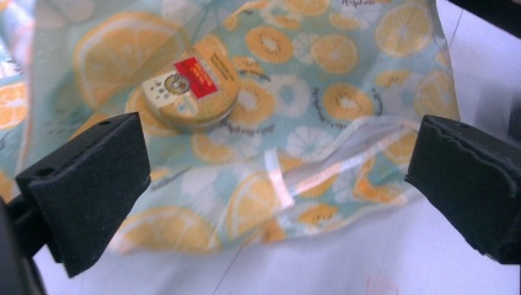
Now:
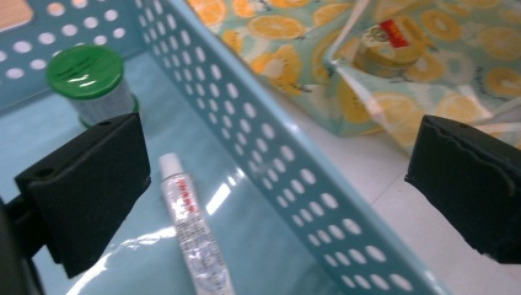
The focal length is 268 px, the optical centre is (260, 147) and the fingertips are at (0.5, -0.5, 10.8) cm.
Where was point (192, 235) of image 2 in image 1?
out of view
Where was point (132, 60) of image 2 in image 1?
out of view
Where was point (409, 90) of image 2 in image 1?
[183, 192]
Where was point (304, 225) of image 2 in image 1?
out of view
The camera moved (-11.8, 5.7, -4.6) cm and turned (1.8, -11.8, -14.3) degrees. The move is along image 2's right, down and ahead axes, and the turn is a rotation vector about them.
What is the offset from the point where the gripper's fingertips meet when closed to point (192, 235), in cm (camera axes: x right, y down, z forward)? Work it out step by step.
Match in image 1: out of view, so can't triangulate
Depth ≈ 15.6 cm
Right of the camera = (x - centre x) × depth / focal length = (192 - 260) × 15.6 / 268 = -4.0 cm
Down from the camera = (y - centre y) × depth / focal length = (235 - 147) × 15.6 / 268 = 5.1 cm
Offset = (right, down, depth) - fingertips = (-4.0, 5.1, 15.6) - (0.5, -0.5, 10.8) = (-4.5, 5.6, 4.8) cm
If I closed now, would that point be between the fingertips? no
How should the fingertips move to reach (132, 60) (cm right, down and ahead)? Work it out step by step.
Match in image 1: out of view, so can't triangulate
Depth ≈ 22.5 cm
Right of the camera ≈ -10.9 cm
Down from the camera ≈ -7.4 cm
Offset = (right, down, depth) - fingertips = (-10.9, -7.4, 22.5) - (0.5, -0.5, 10.8) = (-11.4, -6.9, 11.7) cm
If I closed now, would that point be between the fingertips? no
